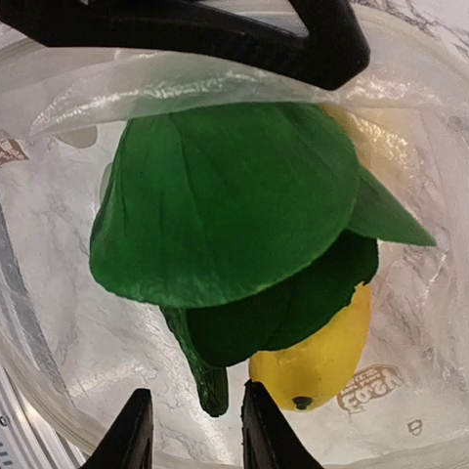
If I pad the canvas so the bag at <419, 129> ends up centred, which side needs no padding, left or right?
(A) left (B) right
(A) left
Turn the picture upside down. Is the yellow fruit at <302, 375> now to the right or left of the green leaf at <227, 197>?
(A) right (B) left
(B) left
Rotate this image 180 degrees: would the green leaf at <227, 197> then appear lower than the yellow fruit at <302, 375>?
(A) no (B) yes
(B) yes
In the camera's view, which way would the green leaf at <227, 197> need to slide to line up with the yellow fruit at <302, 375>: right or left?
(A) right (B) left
(A) right
